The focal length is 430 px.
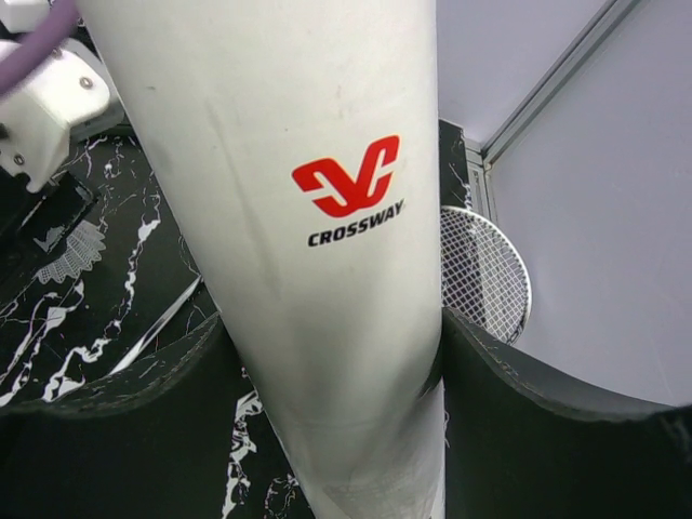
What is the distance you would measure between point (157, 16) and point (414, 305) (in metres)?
0.079

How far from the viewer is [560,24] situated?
1.798ft

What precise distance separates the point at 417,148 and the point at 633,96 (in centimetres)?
51.8

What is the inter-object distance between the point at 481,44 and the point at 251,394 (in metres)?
0.539

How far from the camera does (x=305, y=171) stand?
0.078 metres

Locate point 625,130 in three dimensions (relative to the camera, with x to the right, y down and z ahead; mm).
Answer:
(311, -151, 473)

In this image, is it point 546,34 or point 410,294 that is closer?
point 410,294

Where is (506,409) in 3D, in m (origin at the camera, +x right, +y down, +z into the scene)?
(0.030, 0.028, 0.081)

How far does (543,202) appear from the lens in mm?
578

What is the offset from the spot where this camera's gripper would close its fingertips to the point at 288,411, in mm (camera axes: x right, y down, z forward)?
(-16, 22, -30)

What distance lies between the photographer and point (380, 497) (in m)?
0.139

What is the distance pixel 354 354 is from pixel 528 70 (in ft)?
2.094

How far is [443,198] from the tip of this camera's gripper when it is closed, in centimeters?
47.2

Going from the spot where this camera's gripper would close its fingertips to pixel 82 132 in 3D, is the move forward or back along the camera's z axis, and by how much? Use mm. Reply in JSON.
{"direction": "forward", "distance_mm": 68}

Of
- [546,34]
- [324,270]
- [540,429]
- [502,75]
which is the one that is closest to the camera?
[540,429]

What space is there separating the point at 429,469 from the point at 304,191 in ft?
0.363

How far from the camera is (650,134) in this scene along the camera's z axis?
0.441 m

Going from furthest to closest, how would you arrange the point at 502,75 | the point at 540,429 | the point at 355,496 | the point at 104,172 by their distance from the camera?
the point at 502,75 → the point at 104,172 → the point at 355,496 → the point at 540,429

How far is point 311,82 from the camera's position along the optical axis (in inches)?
2.78

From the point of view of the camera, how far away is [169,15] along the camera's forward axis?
64 mm

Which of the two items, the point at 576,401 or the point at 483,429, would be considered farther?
the point at 483,429

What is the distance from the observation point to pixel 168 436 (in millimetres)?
77

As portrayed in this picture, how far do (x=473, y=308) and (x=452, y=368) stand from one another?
1.313ft

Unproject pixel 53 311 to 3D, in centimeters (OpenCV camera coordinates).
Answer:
(-24.3, 3.9, 34.2)

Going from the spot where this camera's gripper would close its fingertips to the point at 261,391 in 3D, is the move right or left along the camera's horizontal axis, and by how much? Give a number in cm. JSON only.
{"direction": "left", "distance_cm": 2.4}

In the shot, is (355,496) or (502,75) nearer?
(355,496)

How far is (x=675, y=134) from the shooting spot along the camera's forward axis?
415 millimetres
